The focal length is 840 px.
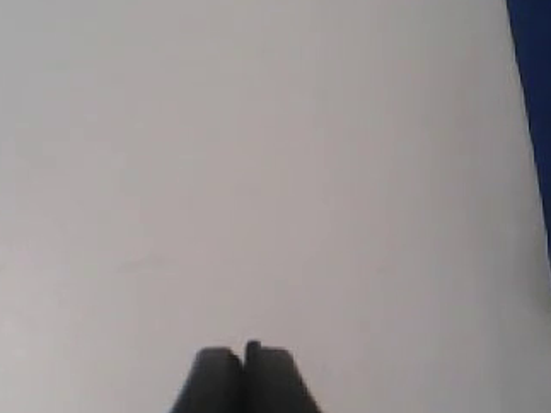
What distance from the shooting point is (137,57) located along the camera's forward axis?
40.5 cm

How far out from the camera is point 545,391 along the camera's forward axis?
359mm

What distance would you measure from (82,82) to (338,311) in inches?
6.45

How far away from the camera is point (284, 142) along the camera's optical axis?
15.45 inches

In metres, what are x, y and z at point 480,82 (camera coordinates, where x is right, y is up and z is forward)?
(0.096, 0.058, 0.399)

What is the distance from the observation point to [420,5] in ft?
1.349

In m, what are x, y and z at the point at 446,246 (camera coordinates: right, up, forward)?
(0.075, -0.018, 0.377)

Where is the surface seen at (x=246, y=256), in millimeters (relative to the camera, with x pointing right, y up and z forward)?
(-13, -23, 377)

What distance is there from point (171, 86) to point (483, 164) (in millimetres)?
150

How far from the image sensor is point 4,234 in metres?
0.380

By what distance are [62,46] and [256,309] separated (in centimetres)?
16.2

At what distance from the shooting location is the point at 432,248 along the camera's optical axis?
0.377 metres

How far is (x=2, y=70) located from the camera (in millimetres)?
404

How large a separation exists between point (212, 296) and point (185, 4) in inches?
5.80

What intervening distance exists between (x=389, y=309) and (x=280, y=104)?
10.8cm

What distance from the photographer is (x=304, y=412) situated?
3.81 inches

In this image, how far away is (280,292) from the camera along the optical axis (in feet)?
1.220

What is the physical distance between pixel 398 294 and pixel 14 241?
174mm
